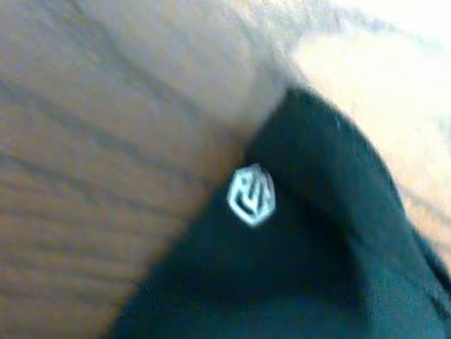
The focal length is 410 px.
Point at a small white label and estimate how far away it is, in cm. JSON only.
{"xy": [252, 192], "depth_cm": 12.0}
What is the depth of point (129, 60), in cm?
10.3
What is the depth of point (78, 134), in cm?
9.6
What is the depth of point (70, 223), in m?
0.094
